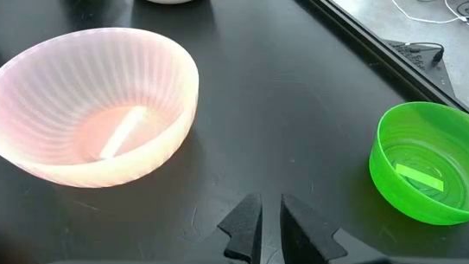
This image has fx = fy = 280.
Can you tell me whether moving the gripper 8 cm forward would bring its fingertips beyond the pink outer bowl at (86, 104)? Return a boolean.
Answer:
False
With a reach of 21 cm from the fingertips, would the gripper be unable to touch the bright green bowl at (443, 159) without moving the arm? Return a boolean.
Answer:
True
Keeping the pink outer bowl at (86, 104) where it is, which way must the bright green bowl at (443, 159) be moved to reach it, right or left?
Answer:
Left.
Tell me whether the pink outer bowl at (86, 104) needs to go down or up in the image to reach the bright green bowl at (443, 159).
Answer:
Down.
